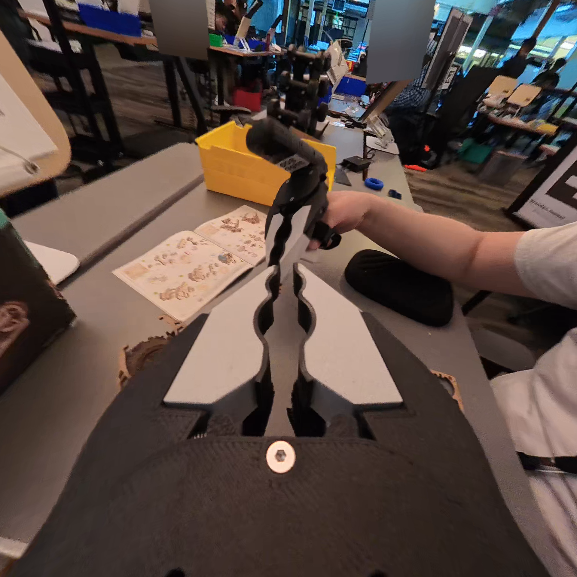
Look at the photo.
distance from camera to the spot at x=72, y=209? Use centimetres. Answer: About 43.2 centimetres from the camera.
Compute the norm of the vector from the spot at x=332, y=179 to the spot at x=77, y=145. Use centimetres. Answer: Just about 238.2 centimetres.
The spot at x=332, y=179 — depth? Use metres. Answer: Close to 0.608 metres.
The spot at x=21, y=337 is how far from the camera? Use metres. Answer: About 0.229 metres from the camera.
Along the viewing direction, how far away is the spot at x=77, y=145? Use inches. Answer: It's 75.7 inches away.
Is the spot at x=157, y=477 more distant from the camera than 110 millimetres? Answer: nope
